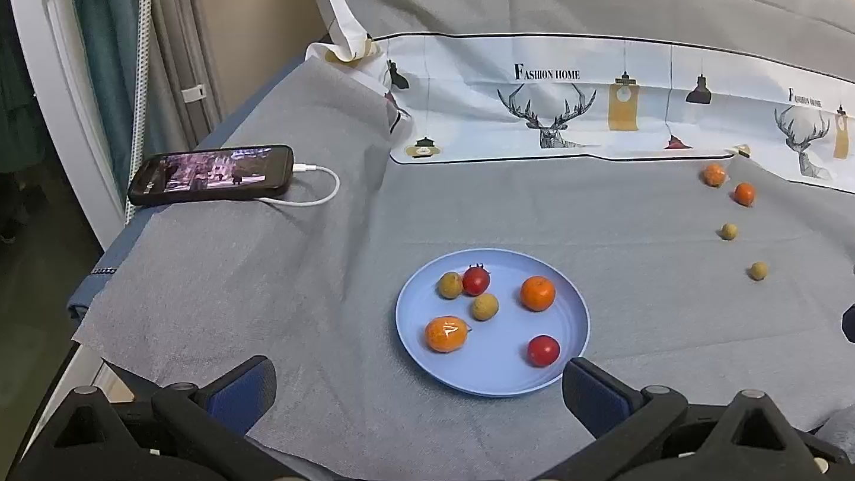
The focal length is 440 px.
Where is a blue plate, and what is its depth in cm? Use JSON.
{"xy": [494, 380], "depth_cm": 40.6}
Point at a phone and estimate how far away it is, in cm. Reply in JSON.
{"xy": [213, 174], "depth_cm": 38.2}
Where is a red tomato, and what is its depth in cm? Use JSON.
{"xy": [543, 350], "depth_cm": 40.8}
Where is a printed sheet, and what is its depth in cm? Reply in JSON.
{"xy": [554, 107], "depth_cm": 77.9}
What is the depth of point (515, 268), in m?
0.512
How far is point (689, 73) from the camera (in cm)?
69.4
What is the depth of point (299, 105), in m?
0.510
